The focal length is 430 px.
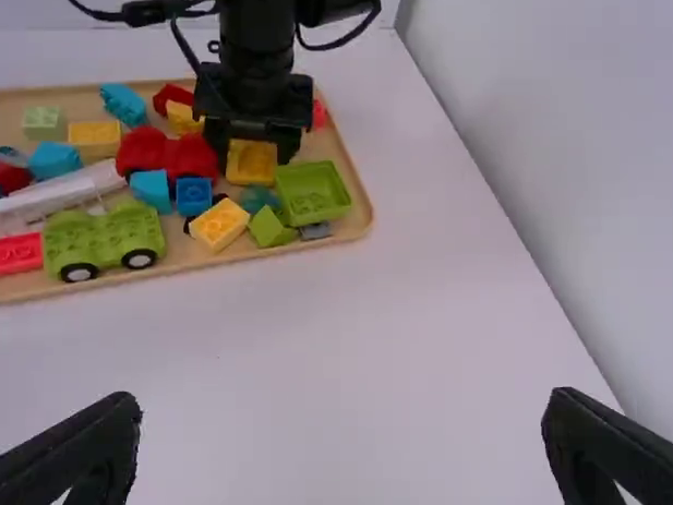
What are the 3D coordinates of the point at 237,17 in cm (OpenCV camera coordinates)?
(-7.0, -16.5, 30.2)

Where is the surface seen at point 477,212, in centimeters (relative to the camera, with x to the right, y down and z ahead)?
(16.6, -4.8, 50.4)

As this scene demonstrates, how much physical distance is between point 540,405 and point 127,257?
39.0 centimetres

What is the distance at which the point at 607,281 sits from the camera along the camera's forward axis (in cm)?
42.1

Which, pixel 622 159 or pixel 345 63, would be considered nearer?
pixel 622 159

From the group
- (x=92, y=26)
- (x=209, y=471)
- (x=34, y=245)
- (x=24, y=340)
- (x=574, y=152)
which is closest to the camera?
(x=209, y=471)

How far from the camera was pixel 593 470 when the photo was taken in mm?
79

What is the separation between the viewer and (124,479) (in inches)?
3.50

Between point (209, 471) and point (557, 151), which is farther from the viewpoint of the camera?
point (557, 151)

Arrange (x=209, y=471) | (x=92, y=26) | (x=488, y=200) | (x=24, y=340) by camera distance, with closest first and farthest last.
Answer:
(x=209, y=471), (x=24, y=340), (x=488, y=200), (x=92, y=26)

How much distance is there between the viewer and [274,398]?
1.139ft

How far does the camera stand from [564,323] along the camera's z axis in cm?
43.7

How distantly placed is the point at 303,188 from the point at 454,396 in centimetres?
24.3

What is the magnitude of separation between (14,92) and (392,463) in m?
0.545

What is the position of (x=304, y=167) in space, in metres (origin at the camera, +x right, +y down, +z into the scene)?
(-0.032, -0.086, 0.433)

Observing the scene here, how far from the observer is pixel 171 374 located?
34.4cm

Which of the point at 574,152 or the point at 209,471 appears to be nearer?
the point at 209,471

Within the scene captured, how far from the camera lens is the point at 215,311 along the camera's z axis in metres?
0.381

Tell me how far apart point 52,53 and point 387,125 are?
42.8 cm

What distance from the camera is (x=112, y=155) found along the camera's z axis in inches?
17.50

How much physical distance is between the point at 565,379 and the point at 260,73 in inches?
15.24

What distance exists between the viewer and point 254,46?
0.316 metres

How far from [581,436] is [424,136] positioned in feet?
1.721
